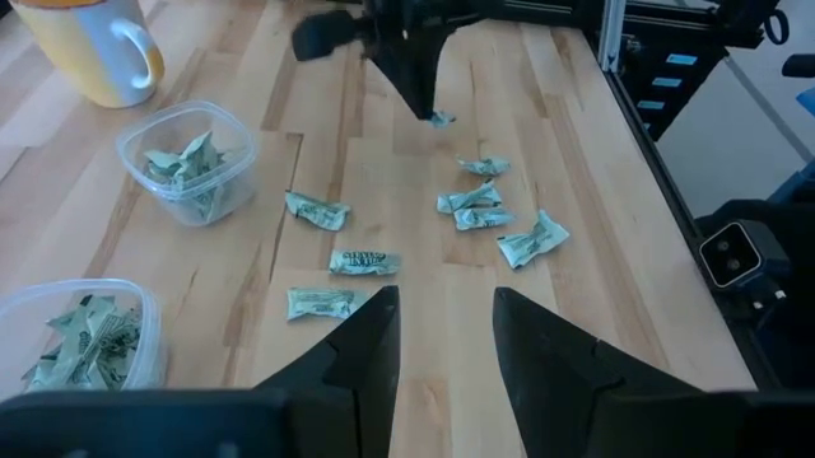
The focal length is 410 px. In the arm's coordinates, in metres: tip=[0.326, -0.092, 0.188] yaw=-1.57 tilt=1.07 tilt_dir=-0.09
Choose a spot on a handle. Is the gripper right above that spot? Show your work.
Handle: at (125, 29)
Going straight down, the gripper lands: below the picture
Error right in the picture ≈ -0.236 m
Error up in the picture ≈ 0.290 m
Picture right, in the arm's axes = (cos(yaw), sin(yaw)) = (cos(-1.57), sin(-1.57)) = (0.001, -1.000)
Picture up, in the arm's axes = (-sin(yaw), cos(yaw)) = (1.000, 0.001)
Move = error right × picture right + error up × picture up = -0.236 × (0.001, -1.000) + 0.290 × (1.000, 0.001) = (0.290, 0.236) m
Target = tip + move = (0.326, -0.092) + (0.290, 0.236) = (0.616, 0.144) m
Length of the move = √(0.290² + 0.236²) = 0.374 m
Lined up (within 0.02 m)? 0.374 ≥ 0.02, so no
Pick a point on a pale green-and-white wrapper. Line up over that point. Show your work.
Pale green-and-white wrapper: at (522, 247)
Going straight down, the gripper lands: below the picture
Error right in the picture ≈ 0.108 m
Error up in the picture ≈ 0.158 m
Picture right, in the arm's axes = (cos(yaw), sin(yaw)) = (cos(-1.57), sin(-1.57)) = (0.001, -1.000)
Picture up, in the arm's axes = (-sin(yaw), cos(yaw)) = (1.000, 0.001)
Move = error right × picture right + error up × picture up = 0.108 × (0.001, -1.000) + 0.158 × (1.000, 0.001) = (0.158, -0.108) m
Target = tip + move = (0.326, -0.092) + (0.158, -0.108) = (0.484, -0.200) m
Length of the move = √(0.158² + (-0.108)²) = 0.191 m
Already lined up (within 0.02 m)? 0.191 ≥ 0.02, so no
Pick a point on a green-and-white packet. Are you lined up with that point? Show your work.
Green-and-white packet: at (352, 262)
Going straight down, the gripper lands: below the picture
Error right in the picture ≈ -0.030 m
Error up in the picture ≈ 0.130 m
Picture right, in the arm's axes = (cos(yaw), sin(yaw)) = (cos(-1.57), sin(-1.57)) = (0.001, -1.000)
Picture up, in the arm's axes = (-sin(yaw), cos(yaw)) = (1.000, 0.001)
Move = error right × picture right + error up × picture up = -0.030 × (0.001, -1.000) + 0.130 × (1.000, 0.001) = (0.130, 0.030) m
Target = tip + move = (0.326, -0.092) + (0.130, 0.030) = (0.456, -0.062) m
Length of the move = √(0.130² + 0.030²) = 0.133 m
Lined up (within 0.02 m)? 0.133 ≥ 0.02, so no
